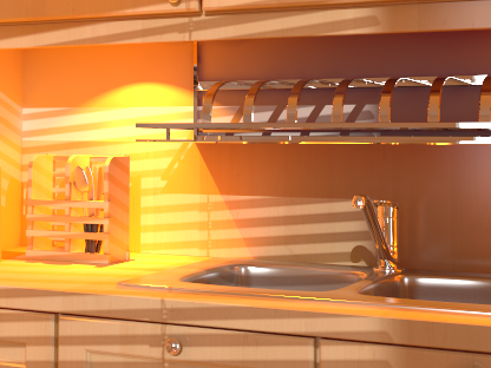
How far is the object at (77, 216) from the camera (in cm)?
223.7
